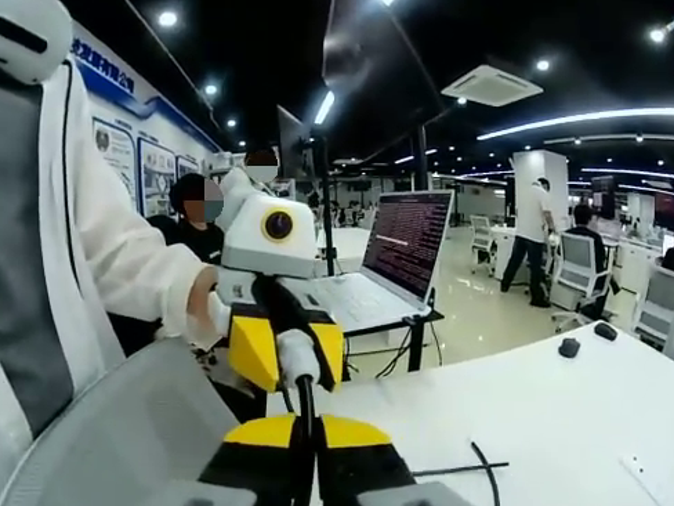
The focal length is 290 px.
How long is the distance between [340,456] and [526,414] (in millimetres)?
547

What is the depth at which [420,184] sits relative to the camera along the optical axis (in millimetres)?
663

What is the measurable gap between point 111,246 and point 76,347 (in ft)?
0.456

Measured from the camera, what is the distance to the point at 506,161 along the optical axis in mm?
5216

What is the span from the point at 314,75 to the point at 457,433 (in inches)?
151.48

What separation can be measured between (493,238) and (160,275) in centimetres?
454.2

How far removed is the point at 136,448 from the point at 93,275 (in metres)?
0.204

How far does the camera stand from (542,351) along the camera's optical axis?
2.029 ft

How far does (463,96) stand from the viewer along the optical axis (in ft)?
9.518

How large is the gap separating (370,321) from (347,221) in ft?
15.114

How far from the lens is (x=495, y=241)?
13.046 feet

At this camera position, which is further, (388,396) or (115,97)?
(115,97)

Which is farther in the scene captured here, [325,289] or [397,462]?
[325,289]

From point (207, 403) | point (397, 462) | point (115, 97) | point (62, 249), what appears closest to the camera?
point (397, 462)

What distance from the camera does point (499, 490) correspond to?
0.845 feet

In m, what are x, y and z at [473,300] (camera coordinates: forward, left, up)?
(3.222, -1.654, -0.532)

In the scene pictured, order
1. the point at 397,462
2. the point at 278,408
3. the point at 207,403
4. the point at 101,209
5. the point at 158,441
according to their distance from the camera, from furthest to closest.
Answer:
the point at 278,408, the point at 207,403, the point at 101,209, the point at 158,441, the point at 397,462

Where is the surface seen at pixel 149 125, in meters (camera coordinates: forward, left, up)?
(2.294, 1.824, 1.362)

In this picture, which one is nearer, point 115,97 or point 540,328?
point 115,97

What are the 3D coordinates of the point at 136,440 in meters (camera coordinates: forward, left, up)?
(0.188, 0.194, -0.177)

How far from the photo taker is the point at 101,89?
4.964 ft

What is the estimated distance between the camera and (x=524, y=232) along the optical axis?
3058 millimetres

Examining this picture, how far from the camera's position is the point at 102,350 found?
0.213 metres
